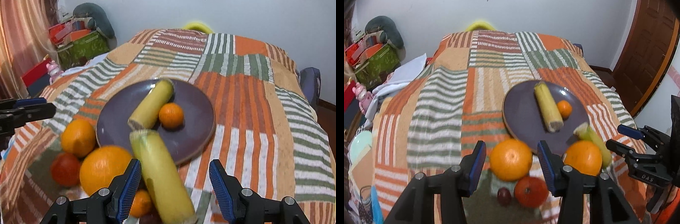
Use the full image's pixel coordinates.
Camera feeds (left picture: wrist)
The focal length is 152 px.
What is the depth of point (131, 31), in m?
1.28
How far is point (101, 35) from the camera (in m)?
1.29
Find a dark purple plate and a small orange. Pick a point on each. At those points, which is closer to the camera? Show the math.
Dark purple plate: pixel (193, 111), depth ≈ 24.9 cm
Small orange: pixel (171, 115), depth ≈ 21.9 cm
Compare the depths: 21.9 < 24.9
Closer: small orange
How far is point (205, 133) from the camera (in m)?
0.21
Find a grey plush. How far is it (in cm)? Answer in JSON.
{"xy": [90, 17], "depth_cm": 107.3}
